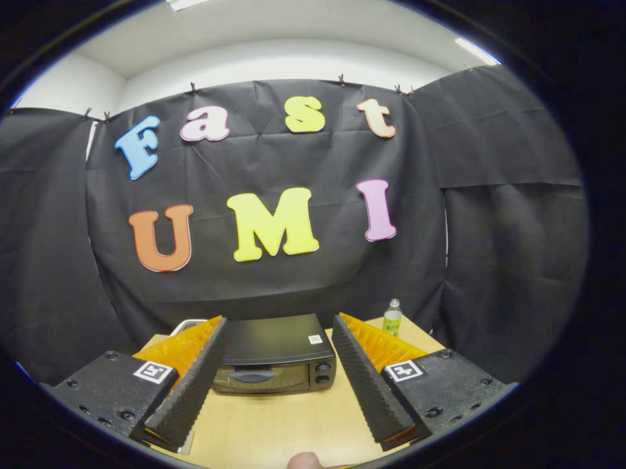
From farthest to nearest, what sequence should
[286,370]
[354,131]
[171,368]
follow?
[354,131]
[286,370]
[171,368]

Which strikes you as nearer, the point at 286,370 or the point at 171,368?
the point at 171,368

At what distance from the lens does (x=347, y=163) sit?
938 millimetres

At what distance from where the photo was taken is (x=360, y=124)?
963 millimetres

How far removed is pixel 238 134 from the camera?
0.832m

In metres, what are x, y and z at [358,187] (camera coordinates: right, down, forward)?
(0.216, -0.247, 0.944)

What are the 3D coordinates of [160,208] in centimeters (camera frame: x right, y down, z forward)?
(-67.4, -13.8, 75.0)

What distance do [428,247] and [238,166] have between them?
1056mm

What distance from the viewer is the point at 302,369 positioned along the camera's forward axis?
0.388 m

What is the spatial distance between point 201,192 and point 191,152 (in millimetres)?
248

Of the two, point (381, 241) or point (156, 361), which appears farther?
point (381, 241)

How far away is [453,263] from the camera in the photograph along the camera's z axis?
3.223 feet

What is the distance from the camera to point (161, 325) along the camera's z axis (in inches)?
28.81

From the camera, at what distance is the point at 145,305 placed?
0.708 metres

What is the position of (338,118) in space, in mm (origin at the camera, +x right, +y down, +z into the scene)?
(158, -697, 940)

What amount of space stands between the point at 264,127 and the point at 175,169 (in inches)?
18.73

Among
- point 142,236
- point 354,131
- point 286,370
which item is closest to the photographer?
point 286,370

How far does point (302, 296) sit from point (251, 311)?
23.8cm

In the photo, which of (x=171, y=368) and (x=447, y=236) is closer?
(x=171, y=368)

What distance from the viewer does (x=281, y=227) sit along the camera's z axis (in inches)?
34.64

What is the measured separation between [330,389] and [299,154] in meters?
1.033

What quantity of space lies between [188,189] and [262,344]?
30.45 inches

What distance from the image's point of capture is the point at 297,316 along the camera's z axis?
61.8 cm
